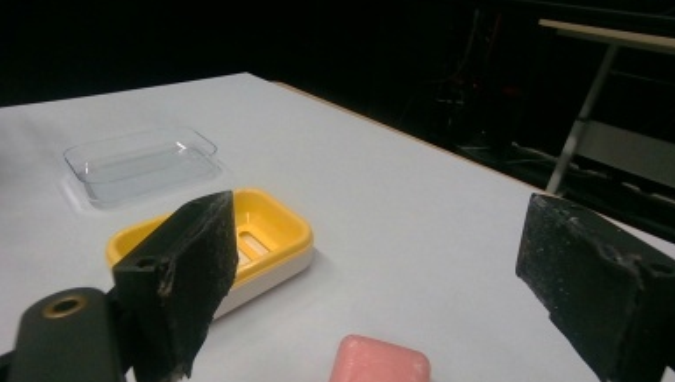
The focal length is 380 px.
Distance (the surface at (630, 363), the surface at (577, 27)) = 134.1cm
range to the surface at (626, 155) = 147.2cm
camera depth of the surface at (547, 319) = 27.9cm
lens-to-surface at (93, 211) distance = 34.8cm
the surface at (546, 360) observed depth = 25.0cm
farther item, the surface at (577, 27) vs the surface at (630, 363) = the surface at (577, 27)
